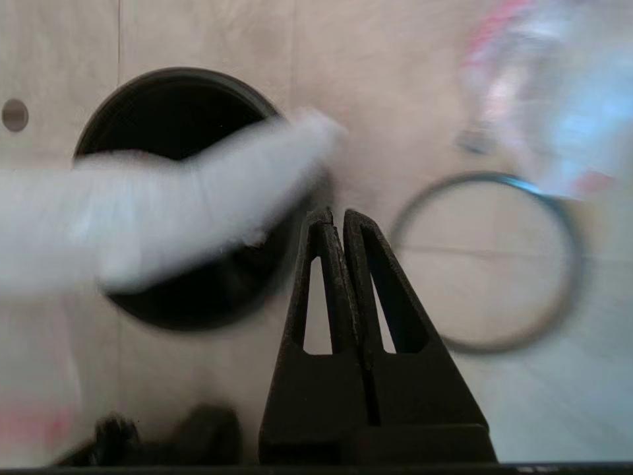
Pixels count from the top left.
Give the depth of the surface at (115, 128) relative to the camera. [mm] ~427 mm
From the camera, how far is the surface at (347, 110) in mm? ~591 mm
What's the camera's distance to the surface at (115, 71) in mm? ~673 mm
is the surface at (45, 30) nearer to camera compared to the surface at (528, 132) no
What's the z-distance of the surface at (104, 402) from the camera in mm? ~746 mm
So how far away from us is the surface at (287, 69) in this picture in mm? ~602 mm
